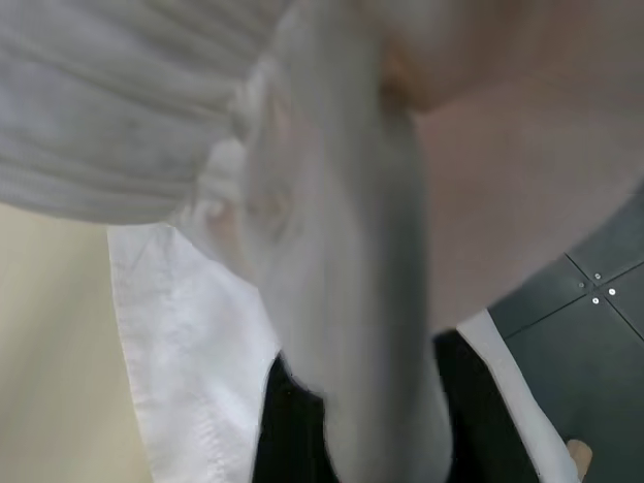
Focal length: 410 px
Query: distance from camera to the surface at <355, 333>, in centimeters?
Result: It's about 6.8cm away.
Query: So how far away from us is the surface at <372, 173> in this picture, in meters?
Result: The surface at <372, 173> sits about 0.073m away.
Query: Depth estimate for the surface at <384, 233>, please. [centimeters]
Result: Approximately 7.0cm.
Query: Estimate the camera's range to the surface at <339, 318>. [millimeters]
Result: The camera is 70mm from the surface at <339, 318>.
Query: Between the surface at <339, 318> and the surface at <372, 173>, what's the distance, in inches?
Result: approx 1.0in
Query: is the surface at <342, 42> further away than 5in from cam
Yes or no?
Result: no
